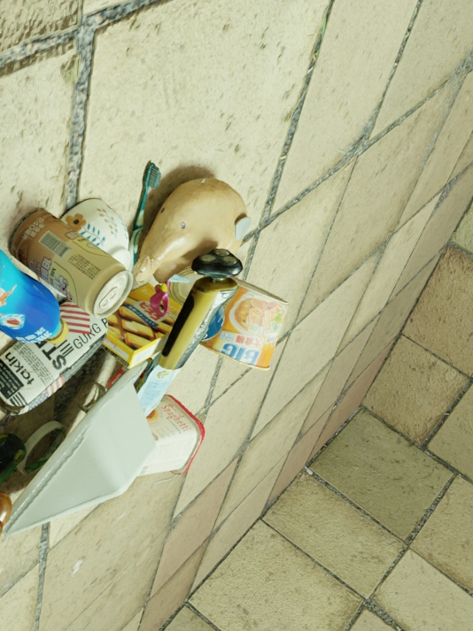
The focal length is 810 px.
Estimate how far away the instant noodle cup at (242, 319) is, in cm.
129.6
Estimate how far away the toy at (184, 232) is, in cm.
100.7
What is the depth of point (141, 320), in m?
1.034
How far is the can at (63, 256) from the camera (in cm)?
79.2
